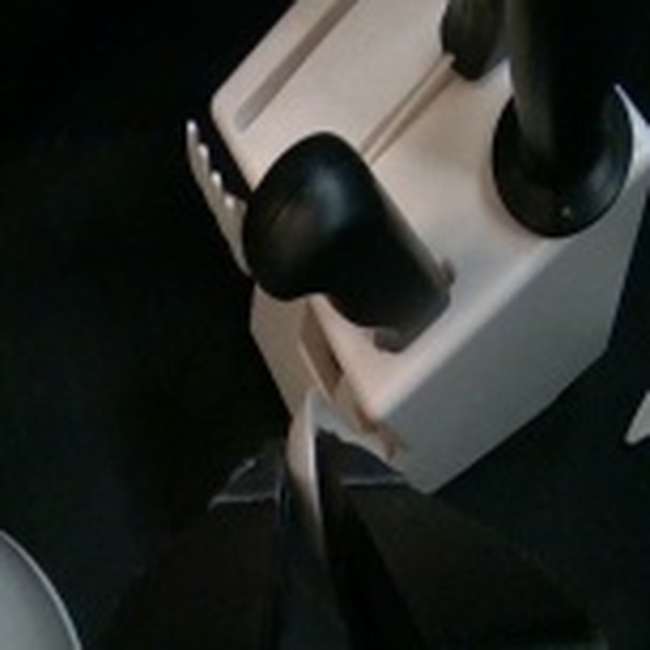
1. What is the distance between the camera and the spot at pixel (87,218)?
It's about 12.5 inches away.
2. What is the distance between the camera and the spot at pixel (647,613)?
It's about 11.0 inches away.
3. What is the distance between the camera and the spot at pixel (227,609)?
It's about 3.2 inches away.
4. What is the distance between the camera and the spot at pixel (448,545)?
It's about 3.7 inches away.
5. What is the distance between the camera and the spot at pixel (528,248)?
It's about 8.3 inches away.
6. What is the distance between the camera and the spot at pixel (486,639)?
It's about 2.9 inches away.
